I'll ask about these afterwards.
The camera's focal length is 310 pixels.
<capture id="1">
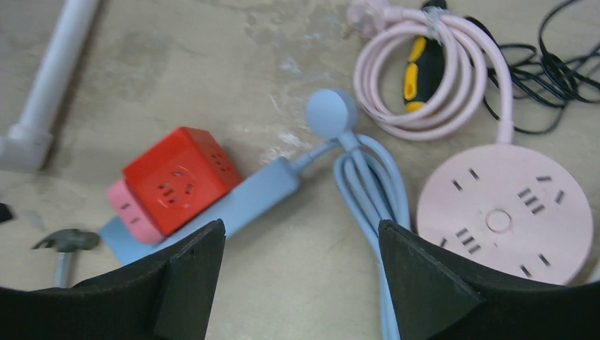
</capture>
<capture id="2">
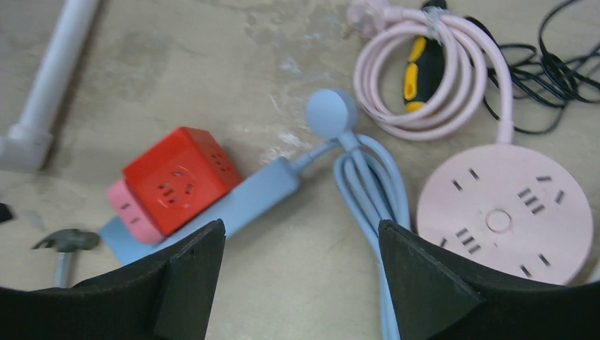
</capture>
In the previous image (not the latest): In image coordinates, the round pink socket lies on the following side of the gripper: right.
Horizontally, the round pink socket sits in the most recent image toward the right.
